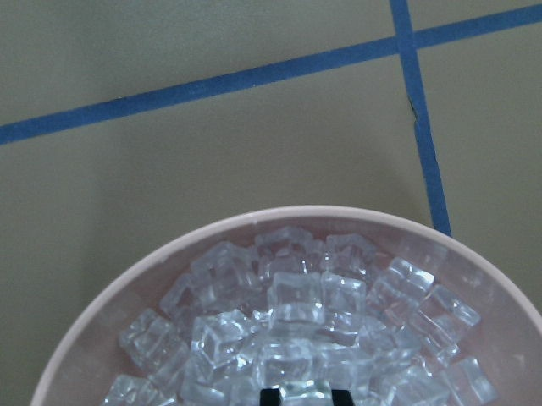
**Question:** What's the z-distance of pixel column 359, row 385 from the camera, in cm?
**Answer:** 17.4

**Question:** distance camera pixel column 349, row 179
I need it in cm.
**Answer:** 22.7

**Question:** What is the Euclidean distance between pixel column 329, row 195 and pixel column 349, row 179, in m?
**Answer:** 0.015

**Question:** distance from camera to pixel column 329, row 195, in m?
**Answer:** 0.227

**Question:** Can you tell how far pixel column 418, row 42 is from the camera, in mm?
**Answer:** 222

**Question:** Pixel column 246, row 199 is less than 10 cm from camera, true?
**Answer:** Nope

